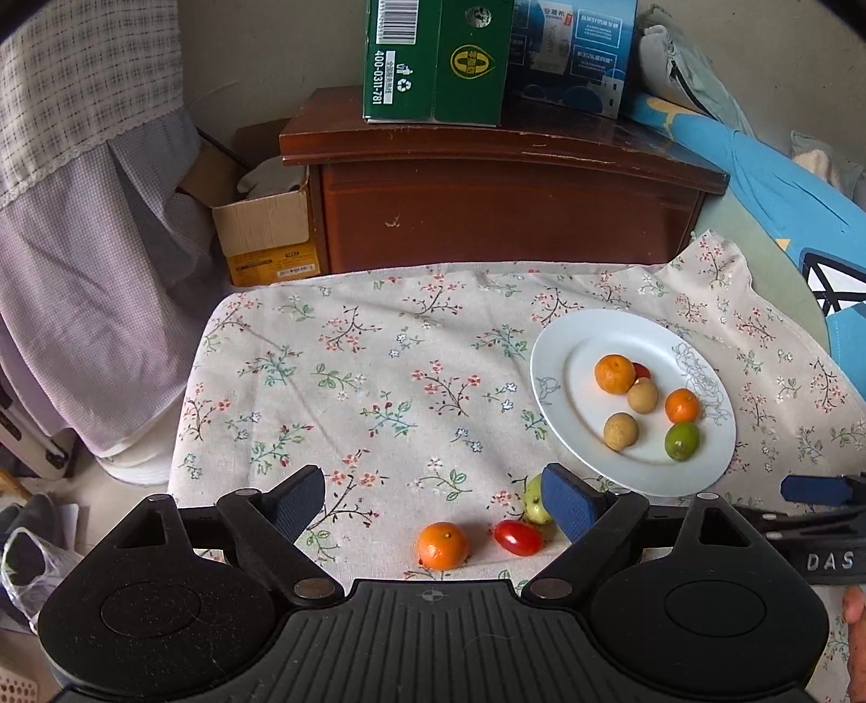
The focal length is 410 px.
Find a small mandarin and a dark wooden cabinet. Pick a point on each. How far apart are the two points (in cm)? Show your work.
Small mandarin: at (443, 544), depth ≈ 21.3 cm
Dark wooden cabinet: at (487, 217), depth ≈ 37.5 cm
Difference in the image plane ≈ 25.4 cm
Depth difference = 37.5 − 21.3 = 16.2 cm
Total distance = √(difference in the image plane² + depth difference²) = √(25.4² + 16.2²) = 30.1 cm
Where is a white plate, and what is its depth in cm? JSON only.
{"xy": [562, 346], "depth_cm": 34.4}
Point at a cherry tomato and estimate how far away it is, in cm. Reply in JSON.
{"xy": [516, 536], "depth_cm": 22.6}
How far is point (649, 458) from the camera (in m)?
0.278
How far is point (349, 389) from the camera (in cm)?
31.5
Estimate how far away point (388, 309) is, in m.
0.375
